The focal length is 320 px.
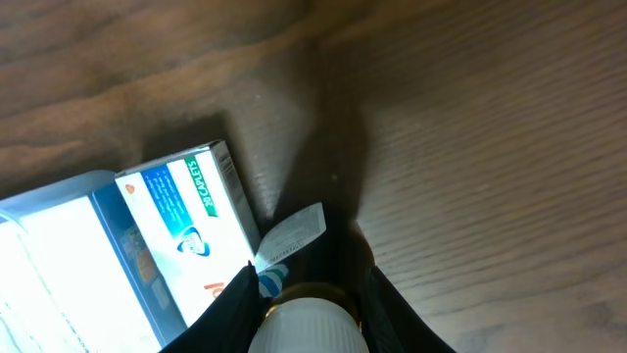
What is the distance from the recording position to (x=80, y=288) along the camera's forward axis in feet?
0.525

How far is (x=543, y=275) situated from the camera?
177 mm

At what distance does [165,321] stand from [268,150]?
0.106 metres

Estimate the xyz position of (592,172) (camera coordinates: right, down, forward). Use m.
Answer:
(0.142, -0.002, 0.159)

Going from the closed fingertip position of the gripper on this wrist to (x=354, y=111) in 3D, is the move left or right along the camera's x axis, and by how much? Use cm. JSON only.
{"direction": "right", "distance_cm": 2.2}

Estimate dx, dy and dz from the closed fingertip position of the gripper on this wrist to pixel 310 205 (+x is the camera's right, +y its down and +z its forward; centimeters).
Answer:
(0.0, -1.8, 7.9)

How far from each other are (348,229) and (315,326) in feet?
0.330

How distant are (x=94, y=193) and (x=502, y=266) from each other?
0.704ft

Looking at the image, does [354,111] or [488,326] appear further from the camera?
[488,326]

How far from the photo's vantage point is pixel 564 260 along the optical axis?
0.569ft

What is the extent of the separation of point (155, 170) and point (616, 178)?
22.6 centimetres

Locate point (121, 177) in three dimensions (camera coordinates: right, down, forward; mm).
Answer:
(-88, 1, 147)

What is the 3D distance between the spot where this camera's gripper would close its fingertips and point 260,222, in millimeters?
88

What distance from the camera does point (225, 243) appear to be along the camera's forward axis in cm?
15.5

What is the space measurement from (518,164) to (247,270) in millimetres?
145

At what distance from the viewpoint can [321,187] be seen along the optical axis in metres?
0.170

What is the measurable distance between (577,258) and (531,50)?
11.6cm

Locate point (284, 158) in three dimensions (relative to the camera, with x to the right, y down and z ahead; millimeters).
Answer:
(-14, -9, 167)

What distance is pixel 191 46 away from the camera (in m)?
0.154

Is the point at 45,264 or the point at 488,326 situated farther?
the point at 488,326

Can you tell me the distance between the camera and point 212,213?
0.493 ft

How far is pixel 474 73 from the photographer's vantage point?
0.490 ft

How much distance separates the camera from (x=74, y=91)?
0.164m

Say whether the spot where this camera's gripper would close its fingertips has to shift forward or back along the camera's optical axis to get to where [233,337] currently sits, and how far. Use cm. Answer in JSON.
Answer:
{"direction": "back", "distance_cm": 2.5}

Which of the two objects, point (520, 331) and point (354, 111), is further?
point (520, 331)
